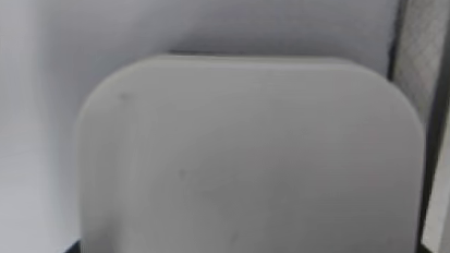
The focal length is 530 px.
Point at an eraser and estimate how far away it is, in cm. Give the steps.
Location: (246, 242)
Endpoints: (82, 246), (415, 246)
Apparent span = 415 - 82 = 333 px
True span ≈ 6.3 cm
Distance = focal length × true span / apparent span = 530 × 6.3 / 333 = 10.0 cm
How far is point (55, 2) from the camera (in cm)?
11.4
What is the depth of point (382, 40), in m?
0.116
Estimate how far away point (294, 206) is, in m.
0.102
